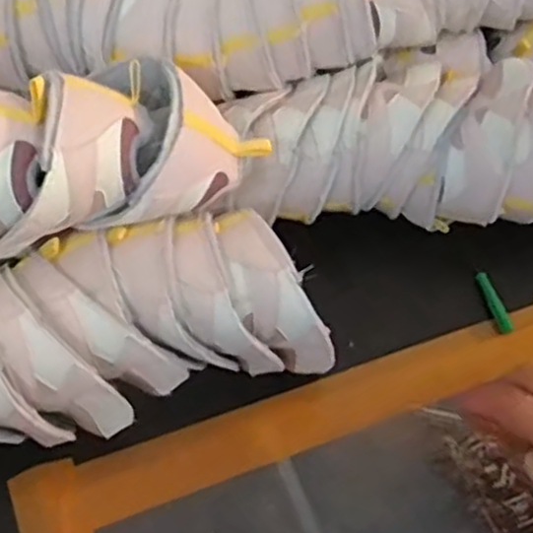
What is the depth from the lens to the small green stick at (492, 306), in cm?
54.8
